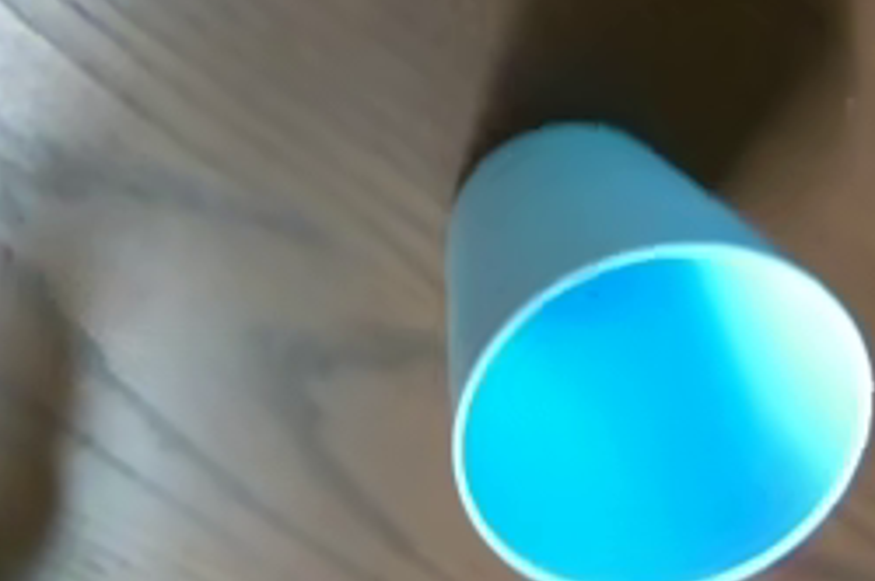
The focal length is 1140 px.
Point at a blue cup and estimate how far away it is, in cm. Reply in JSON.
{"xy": [659, 351], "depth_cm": 26.6}
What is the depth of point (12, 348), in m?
0.28
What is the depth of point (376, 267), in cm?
28.3
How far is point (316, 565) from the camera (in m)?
0.32
